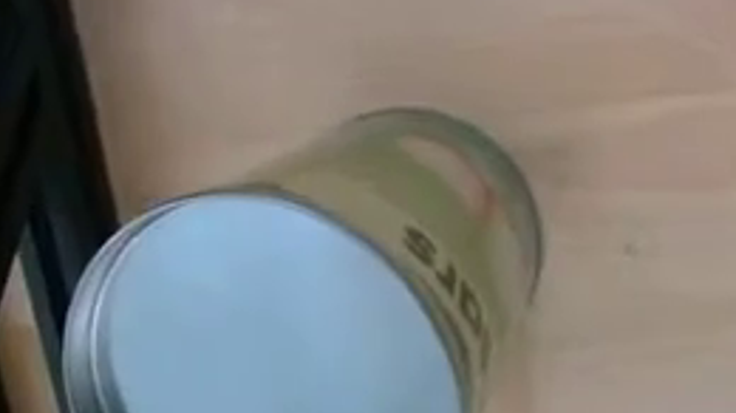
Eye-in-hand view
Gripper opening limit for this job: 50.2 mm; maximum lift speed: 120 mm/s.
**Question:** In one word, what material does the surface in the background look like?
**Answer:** Wood

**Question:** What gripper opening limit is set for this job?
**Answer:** The gripper opening limit is 50.2 mm.

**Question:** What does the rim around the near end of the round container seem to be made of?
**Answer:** Shiny metal

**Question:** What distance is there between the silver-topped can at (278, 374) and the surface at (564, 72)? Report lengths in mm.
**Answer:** 109 millimetres

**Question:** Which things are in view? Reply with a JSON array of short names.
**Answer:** ["cylindrical container", "pale tabletop", "black structure"]

